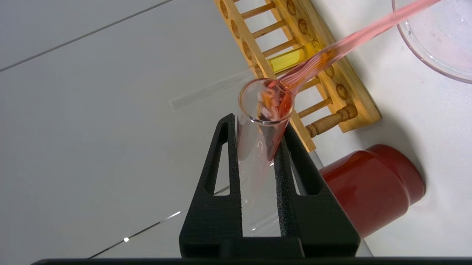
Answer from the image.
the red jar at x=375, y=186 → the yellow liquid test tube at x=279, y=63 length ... 15.6 cm.
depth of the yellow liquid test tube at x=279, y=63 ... 25.7 cm.
